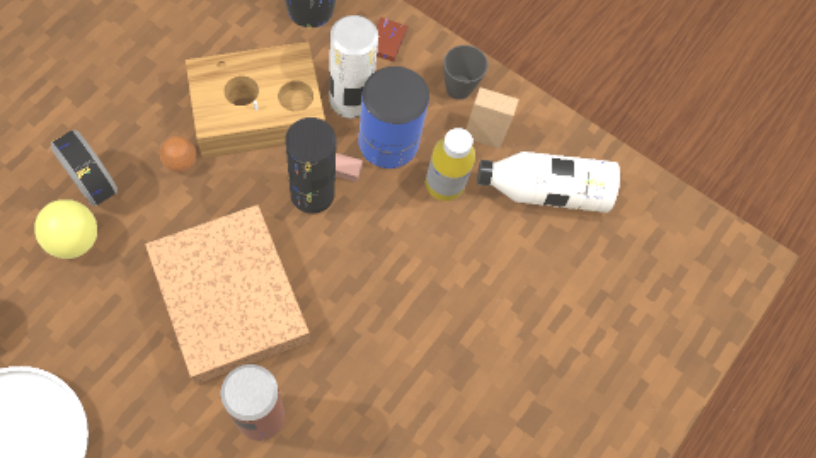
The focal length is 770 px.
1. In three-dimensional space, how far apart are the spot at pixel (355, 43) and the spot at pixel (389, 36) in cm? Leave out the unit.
16.7
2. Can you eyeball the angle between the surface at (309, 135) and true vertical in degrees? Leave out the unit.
90
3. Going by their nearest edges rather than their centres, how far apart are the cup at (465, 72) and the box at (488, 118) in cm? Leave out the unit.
2.2
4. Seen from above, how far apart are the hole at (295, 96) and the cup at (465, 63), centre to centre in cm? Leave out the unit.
20.8
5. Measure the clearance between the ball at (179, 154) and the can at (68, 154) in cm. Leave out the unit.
6.1
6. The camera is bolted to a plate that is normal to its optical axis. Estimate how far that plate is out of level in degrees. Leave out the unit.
25
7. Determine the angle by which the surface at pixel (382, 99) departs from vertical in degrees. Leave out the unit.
90
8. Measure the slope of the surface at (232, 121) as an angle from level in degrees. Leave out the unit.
0
